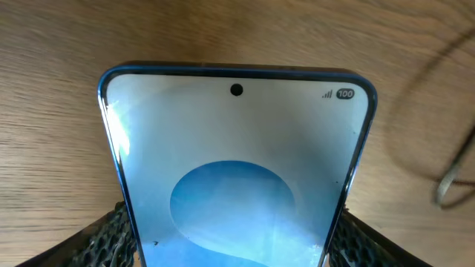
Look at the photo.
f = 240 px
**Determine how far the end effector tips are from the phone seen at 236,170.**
3.1 centimeters

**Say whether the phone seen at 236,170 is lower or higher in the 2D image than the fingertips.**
higher

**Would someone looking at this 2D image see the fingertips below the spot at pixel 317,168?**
yes

